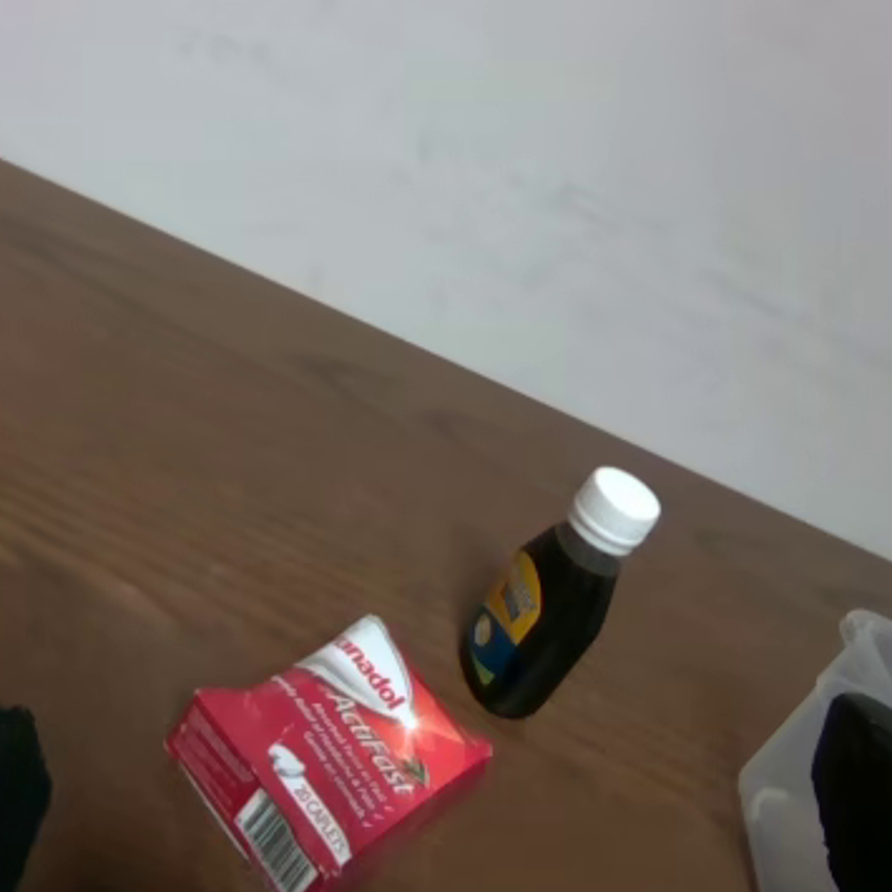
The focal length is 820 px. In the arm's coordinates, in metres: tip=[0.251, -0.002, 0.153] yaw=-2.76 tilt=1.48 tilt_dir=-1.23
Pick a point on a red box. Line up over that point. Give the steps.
Red box: pixel (330, 762)
Spot straight below the gripper: below the image
Gap right in the image: about 0.035 m
Gap up in the image: about 0.100 m
Image right, in the arm's axes = (cos(yaw), sin(yaw)) = (cos(-2.76), sin(-2.76)) = (-0.928, -0.372)
Image up, in the arm's axes = (-sin(yaw), cos(yaw)) = (0.372, -0.928)
Move = gap right * image right + gap up * image up = 0.035 * (-0.928, -0.372) + 0.100 * (0.372, -0.928) = (0.005, -0.106) m
New position = tip + move = (0.251, -0.002) + (0.005, -0.106) = (0.256, -0.108) m
Length of the move = sqrt(0.005^2 + (-0.106)^2) = 0.106 m
Lined up to begin with (within 0.02 m)? 0.106 >= 0.02, so no
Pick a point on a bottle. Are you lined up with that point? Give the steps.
Bottle: pixel (551, 604)
Spot straight below the gripper: below the image
Gap right in the image: about 0.109 m
Gap up in the image: about 0.178 m
Image right, in the arm's axes = (cos(yaw), sin(yaw)) = (cos(-2.76), sin(-2.76)) = (-0.928, -0.372)
Image up, in the arm's axes = (-sin(yaw), cos(yaw)) = (0.372, -0.928)
Move = gap right * image right + gap up * image up = 0.109 * (-0.928, -0.372) + 0.178 * (0.372, -0.928) = (-0.035, -0.206) m
New position = tip + move = (0.251, -0.002) + (-0.035, -0.206) = (0.216, -0.208) m
Length of the move = sqrt((-0.035)^2 + (-0.206)^2) = 0.209 m
Lined up (within 0.02 m)? 0.209 >= 0.02, so no
